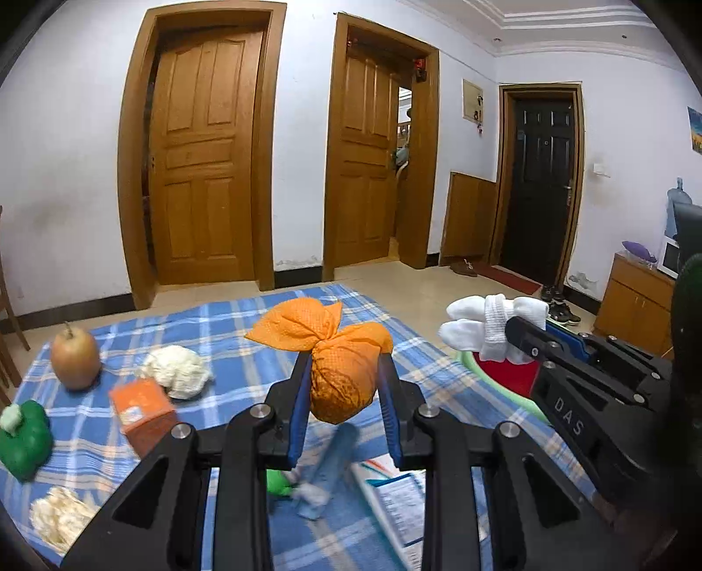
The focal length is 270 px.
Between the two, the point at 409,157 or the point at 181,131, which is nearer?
the point at 181,131

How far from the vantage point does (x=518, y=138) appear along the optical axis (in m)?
2.14

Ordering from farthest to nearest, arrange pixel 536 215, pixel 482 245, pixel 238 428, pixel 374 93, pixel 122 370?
pixel 482 245
pixel 536 215
pixel 374 93
pixel 122 370
pixel 238 428

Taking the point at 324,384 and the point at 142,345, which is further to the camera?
the point at 142,345

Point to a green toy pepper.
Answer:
[24, 435]

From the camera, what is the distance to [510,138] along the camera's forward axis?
215.8cm

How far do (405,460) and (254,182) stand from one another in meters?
1.80

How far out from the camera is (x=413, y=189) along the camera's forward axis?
220.7 centimetres

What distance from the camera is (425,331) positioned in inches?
54.49

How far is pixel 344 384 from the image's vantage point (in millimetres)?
101

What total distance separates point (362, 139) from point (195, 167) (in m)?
1.32

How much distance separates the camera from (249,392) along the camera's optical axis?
221 millimetres

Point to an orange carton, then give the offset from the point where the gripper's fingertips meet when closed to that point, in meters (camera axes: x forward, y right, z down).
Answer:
(143, 410), offset (-0.001, -0.137, 0.046)

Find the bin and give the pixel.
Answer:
(505, 373)

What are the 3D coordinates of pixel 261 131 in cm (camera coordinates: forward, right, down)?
(135.9, -51.7, -94.9)

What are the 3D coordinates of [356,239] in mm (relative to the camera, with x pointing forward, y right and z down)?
(2291, 75, -434)

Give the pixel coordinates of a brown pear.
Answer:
[76, 358]

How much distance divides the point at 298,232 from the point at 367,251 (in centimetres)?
86.0

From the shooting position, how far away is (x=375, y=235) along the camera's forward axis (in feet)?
7.98

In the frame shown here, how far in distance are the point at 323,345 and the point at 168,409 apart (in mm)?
128

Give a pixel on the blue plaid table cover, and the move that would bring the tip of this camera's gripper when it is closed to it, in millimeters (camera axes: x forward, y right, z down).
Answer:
[228, 329], offset (180, -147, 14)

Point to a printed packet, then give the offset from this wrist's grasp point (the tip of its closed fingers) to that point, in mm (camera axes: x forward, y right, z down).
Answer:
[395, 496], offset (-5, 29, 89)

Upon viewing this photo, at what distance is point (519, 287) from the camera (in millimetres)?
2064
